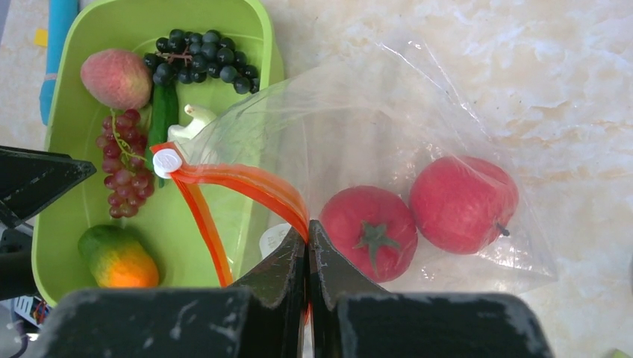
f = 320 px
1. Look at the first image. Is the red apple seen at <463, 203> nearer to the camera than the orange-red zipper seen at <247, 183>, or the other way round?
Comparing the orange-red zipper seen at <247, 183> and the red apple seen at <463, 203>, the smaller distance from the camera belongs to the orange-red zipper.
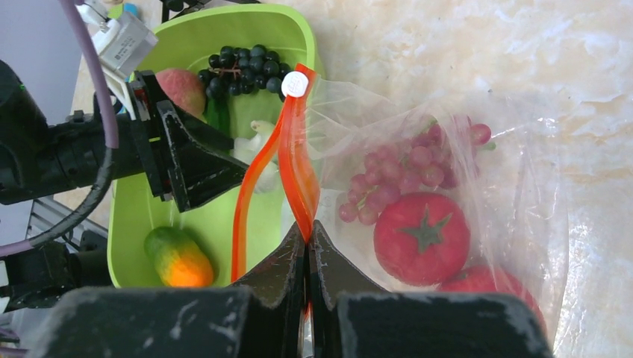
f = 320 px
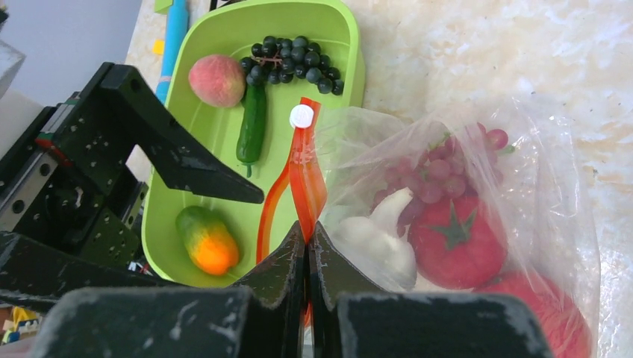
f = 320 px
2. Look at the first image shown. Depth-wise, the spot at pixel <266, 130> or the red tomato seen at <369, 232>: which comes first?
Of the red tomato seen at <369, 232> and the spot at pixel <266, 130>, the one nearer the lens is the red tomato seen at <369, 232>.
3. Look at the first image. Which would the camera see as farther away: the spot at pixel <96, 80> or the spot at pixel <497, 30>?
Depth comparison of the spot at pixel <96, 80> and the spot at pixel <497, 30>: the farther is the spot at pixel <96, 80>.
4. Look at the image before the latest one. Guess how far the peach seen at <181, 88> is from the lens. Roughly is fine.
The distance between the camera and the peach seen at <181, 88> comes out to 404 mm.
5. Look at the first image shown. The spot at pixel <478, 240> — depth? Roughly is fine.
The estimated depth of the spot at pixel <478, 240> from the camera is 240 mm.
